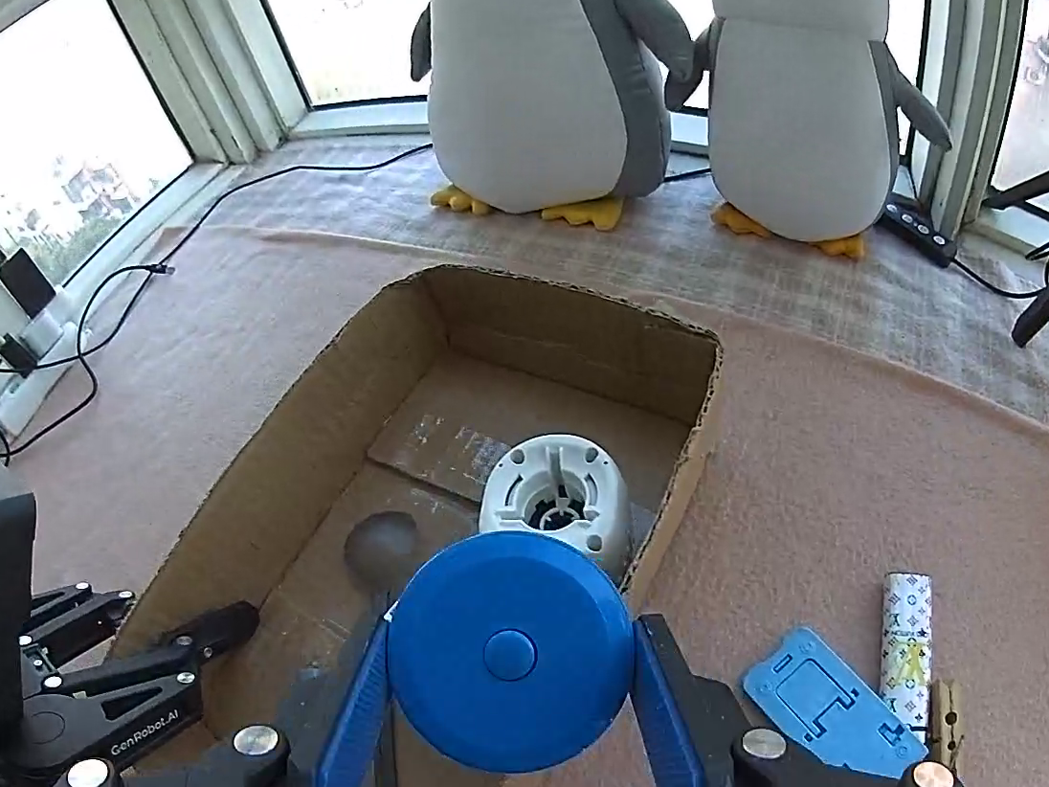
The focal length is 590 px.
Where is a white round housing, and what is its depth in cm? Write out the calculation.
Location: (554, 496)
Opposite edges: (491, 470), (630, 518)
Apparent span = sqrt((630 - 491)^2 + (518 - 470)^2) = 147 px
Actual span ≈ 5.4 cm
Depth = focal length * actual span / apparent span = 590 * 5.4 / 147 = 21.7 cm
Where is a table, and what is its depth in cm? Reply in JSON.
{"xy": [841, 482], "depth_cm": 24.4}
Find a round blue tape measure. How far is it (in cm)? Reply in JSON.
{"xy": [511, 663], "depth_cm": 10.8}
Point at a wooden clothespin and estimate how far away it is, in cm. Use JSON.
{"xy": [948, 721], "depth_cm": 17.3}
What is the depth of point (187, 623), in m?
0.23
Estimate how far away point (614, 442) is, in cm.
27.4
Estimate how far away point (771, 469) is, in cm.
25.5
